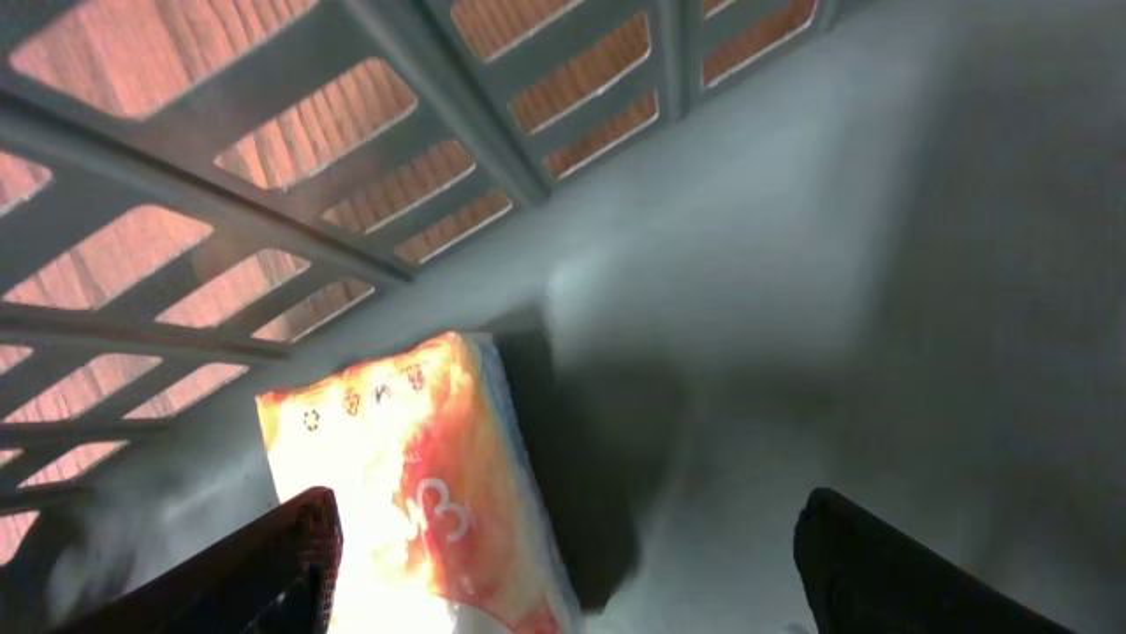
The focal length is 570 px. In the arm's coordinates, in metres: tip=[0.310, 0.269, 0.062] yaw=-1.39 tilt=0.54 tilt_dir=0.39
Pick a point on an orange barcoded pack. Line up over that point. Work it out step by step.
Orange barcoded pack: pixel (396, 432)
Going straight down, the gripper lands at: (584, 470)
Offset right in the image ≈ -0.035 m
Offset up in the image ≈ 0.012 m
Image right, in the arm's axes = (cos(yaw), sin(yaw)) = (cos(-1.39), sin(-1.39)) = (0.180, -0.984)
Image up, in the arm's axes = (-sin(yaw), cos(yaw)) = (0.984, 0.180)
Move = offset right × image right + offset up × image up = -0.035 × (0.180, -0.984) + 0.012 × (0.984, 0.180) = (0.006, 0.037) m
New position = tip + move = (0.310, 0.269) + (0.006, 0.037) = (0.316, 0.306) m
Distance to move = √(0.006² + 0.037²) = 0.037 m
Lined up to begin with (within 0.02 m)? 0.037 ≥ 0.02, so no
